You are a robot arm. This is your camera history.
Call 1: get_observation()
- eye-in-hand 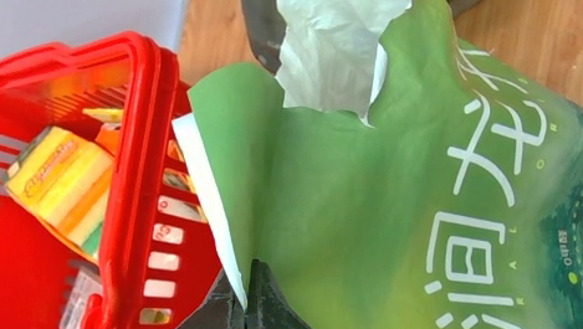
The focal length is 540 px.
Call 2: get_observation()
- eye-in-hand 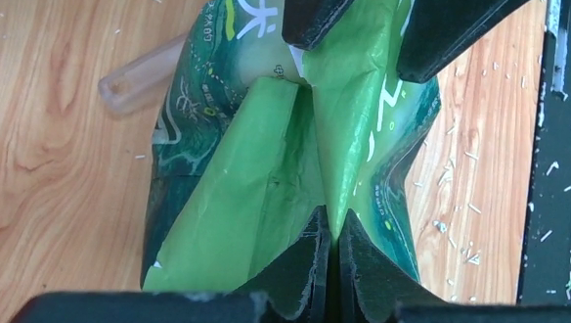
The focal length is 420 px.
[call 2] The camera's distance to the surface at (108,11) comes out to 31.3 centimeters.
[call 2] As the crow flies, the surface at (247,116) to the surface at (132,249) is 18.1 centimeters.
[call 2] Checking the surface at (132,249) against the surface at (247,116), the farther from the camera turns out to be the surface at (132,249).
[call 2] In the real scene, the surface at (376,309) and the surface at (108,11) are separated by 31.0 centimeters, point to point.
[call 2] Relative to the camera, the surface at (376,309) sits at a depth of 6.8 centimeters.
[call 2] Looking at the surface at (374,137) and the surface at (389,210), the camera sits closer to the surface at (374,137).
